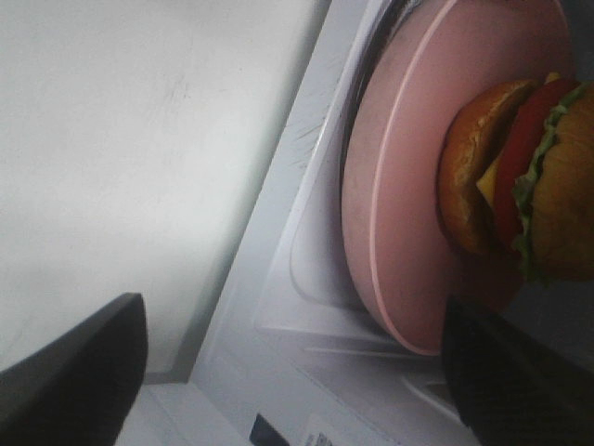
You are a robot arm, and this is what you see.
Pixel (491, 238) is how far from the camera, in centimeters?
I'd estimate 26.8cm.
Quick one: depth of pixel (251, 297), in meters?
The camera is 0.221m from pixel (251, 297).
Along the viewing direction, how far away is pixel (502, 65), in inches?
About 11.0in from the camera.
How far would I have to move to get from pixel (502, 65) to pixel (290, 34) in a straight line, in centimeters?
Best guess: 12.9cm.
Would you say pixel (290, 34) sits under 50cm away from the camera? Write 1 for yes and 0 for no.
1
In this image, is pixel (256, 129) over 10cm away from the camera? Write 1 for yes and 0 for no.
1
